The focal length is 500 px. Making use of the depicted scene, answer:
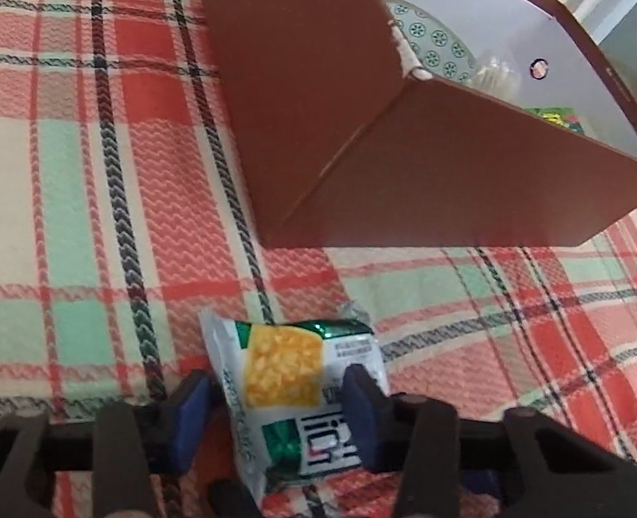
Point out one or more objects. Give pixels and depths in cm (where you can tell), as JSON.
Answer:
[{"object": "green package", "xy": [555, 120]}, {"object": "brown box", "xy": [321, 100], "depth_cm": 16.8}]

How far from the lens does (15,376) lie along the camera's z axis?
0.13m

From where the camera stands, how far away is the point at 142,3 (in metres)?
0.25

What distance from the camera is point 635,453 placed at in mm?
248

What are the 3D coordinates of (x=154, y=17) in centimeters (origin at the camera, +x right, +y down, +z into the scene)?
(-9.1, -13.9, 25.0)

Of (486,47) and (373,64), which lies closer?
(373,64)

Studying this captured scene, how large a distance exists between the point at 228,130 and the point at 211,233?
63mm

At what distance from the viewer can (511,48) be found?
390mm

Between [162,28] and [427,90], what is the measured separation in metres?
0.18

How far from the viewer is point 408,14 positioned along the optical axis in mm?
312

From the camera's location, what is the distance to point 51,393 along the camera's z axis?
0.433 feet

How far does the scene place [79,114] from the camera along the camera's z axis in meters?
0.19

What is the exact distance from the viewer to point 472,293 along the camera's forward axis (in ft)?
0.84

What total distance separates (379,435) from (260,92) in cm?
15.6

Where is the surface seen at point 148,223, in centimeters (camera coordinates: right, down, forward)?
(-6.5, -1.4, 18.2)

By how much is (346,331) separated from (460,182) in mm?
81

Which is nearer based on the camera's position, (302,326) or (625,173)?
(302,326)
